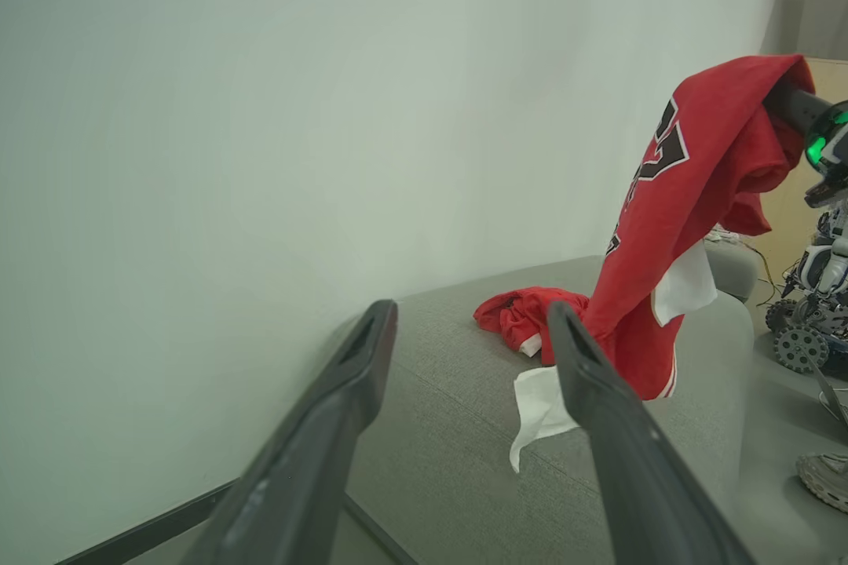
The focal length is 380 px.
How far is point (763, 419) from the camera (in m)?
1.081
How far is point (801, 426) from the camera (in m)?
1.063
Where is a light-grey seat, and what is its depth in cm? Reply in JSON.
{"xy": [468, 512], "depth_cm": 40.9}
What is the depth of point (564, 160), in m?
0.981
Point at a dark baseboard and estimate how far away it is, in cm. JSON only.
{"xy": [129, 544], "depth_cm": 48.0}
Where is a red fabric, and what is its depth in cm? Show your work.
Pixel: (509, 315)
Endpoints: (509, 346), (543, 287)
Span in pixels = √((543 - 509)² + (346 - 287)²) = 68 px
Physical span ≈ 8.9 cm
Distance = focal length × physical span / span in pixels = 380 × 8.9 / 68 = 49.7 cm
